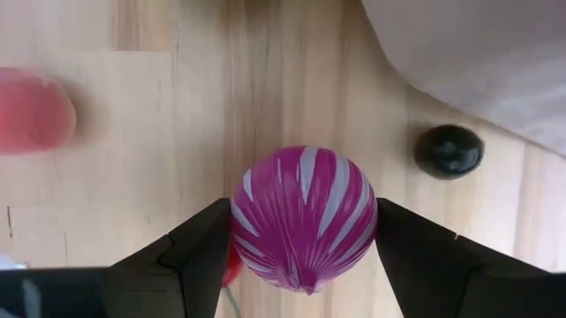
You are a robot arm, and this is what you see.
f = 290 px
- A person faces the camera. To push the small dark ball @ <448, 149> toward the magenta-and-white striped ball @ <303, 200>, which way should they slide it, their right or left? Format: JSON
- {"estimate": "right"}
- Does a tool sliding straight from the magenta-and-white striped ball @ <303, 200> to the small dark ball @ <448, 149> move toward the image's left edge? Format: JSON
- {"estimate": "no"}
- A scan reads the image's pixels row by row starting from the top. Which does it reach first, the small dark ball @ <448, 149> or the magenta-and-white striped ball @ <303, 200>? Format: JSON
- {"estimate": "the small dark ball"}
